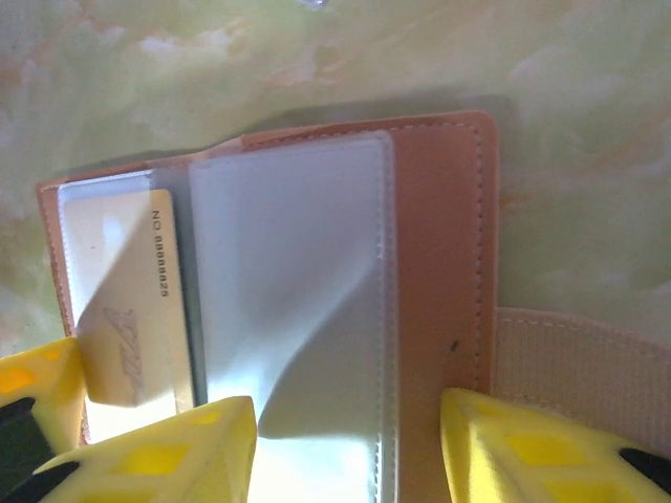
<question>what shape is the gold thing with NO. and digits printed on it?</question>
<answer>rectangle with rounded corners</answer>
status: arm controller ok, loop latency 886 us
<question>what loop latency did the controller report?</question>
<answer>The controller reported a loop latency of 886 us.</answer>
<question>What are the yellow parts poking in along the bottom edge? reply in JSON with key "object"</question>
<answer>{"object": "gripper fingers"}</answer>
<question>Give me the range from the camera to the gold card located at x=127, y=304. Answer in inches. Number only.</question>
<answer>5.0</answer>
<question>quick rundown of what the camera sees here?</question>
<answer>A brown stitched holder lies open on a greenish, marble-patterned surface, with clear pockets and a gold card tucked in the left one. Yellow gripper fingers come in from the bottom of the frame. Light and shadow fall across the pockets.</answer>
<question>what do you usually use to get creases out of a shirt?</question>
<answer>an iron</answer>
